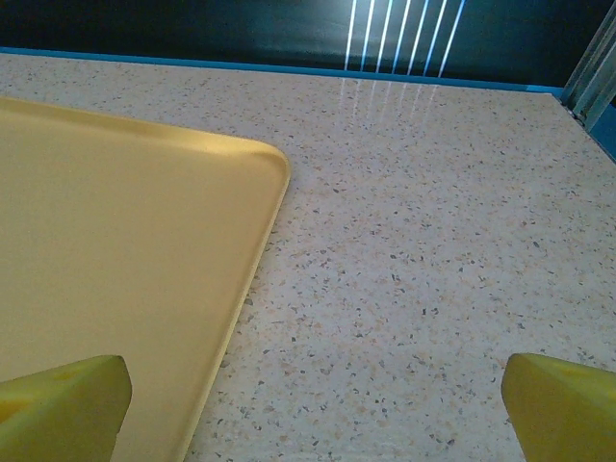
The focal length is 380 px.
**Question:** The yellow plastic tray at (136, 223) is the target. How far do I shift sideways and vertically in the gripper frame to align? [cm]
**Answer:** To center the yellow plastic tray at (136, 223) on the tool axis, the gripper moves 10.7 cm to the left and 2.2 cm down.

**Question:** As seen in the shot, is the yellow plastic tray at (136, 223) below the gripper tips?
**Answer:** No.

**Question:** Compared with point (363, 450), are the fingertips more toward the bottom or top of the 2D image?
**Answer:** The fingertips are nearer the top of the 2D image than point (363, 450).

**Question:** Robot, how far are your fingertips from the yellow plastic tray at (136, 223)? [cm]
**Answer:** The yellow plastic tray at (136, 223) is 17.5 cm away.

